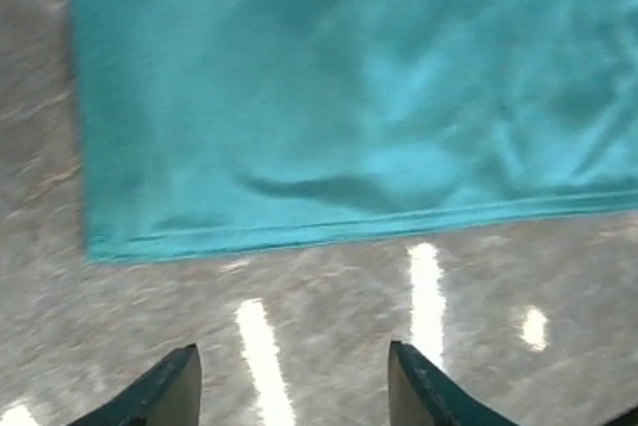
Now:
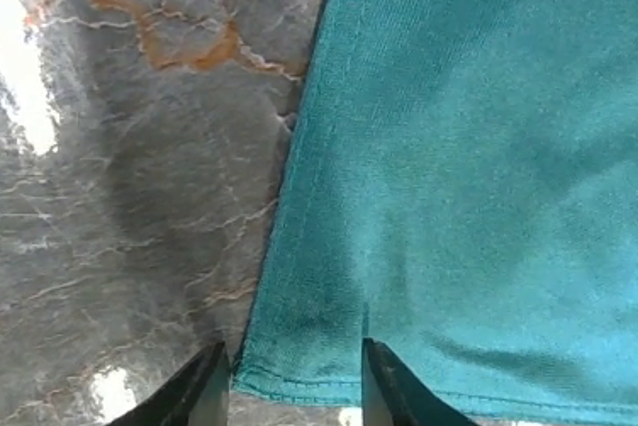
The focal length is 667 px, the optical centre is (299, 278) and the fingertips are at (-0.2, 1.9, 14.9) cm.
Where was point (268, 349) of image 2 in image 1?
[107, 215]
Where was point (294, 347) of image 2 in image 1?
[129, 207]
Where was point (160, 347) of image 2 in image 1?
[14, 237]
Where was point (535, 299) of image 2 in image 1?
[316, 129]
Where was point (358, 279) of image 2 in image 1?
[164, 135]
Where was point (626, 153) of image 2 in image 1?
out of view
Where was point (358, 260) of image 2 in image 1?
[159, 118]
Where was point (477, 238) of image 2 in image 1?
[251, 83]
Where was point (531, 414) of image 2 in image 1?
[350, 233]
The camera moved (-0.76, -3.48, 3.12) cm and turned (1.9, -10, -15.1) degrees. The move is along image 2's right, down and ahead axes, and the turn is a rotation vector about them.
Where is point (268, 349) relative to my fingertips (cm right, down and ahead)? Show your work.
Same point in image 1: (107, 215)
Lens distortion: small
With the camera's turn undone = (107, 215) rotated by (-1.9, 10, 15.1) degrees = (246, 207)
Shift in y = 207 − 349 = -142 px
Pixels from centre = 207 − 278 = -71 px
Depth = (focal length × move down − pixels from centre × move ahead) ÷ shift = (667 × (-3.48) − (-71) × 3.12) ÷ (-142) = (-2321.16 − (-221.52)) ÷ (-142) = -2099.64 ÷ (-142) = 14.8 cm
Right of the camera = (x − centre x) × depth ÷ focal length = (268 − 299) × 14.8 ÷ 667 = -0.7 cm
Down from the camera = (y − centre y) × depth ÷ focal length = (349 − 278) × 14.8 ÷ 667 = 1.6 cm
Offset = (right, down, depth) − fingertips = (-0.7, 1.6, 14.8) − (-0.2, 1.9, 14.9) = (-0.5, -0.3, -0.1) cm
Between the fingers? yes
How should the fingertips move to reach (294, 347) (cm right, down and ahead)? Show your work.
Same point in image 1: (129, 207)
Lens distortion: small
With the camera's turn undone = (129, 207) rotated by (-1.9, 10, 15.1) degrees = (269, 205)
Shift in y = 205 − 347 = -142 px
Pixels from centre = 205 − 278 = -73 px
Depth = (focal length × move down − pixels from centre × move ahead) ÷ shift = (667 × (-3.48) − (-73) × 3.12) ÷ (-142) = (-2321.16 − (-227.76)) ÷ (-142) = -2093.4 ÷ (-142) = 14.7 cm
Right of the camera = (x − centre x) × depth ÷ focal length = (294 − 299) × 14.7 ÷ 667 = -0.1 cm
Down from the camera = (y − centre y) × depth ÷ focal length = (347 − 278) × 14.7 ÷ 667 = 1.5 cm
Offset = (right, down, depth) − fingertips = (-0.1, 1.5, 14.7) − (-0.2, 1.9, 14.9) = (0.1, -0.4, -0.2) cm
Between the fingers? yes
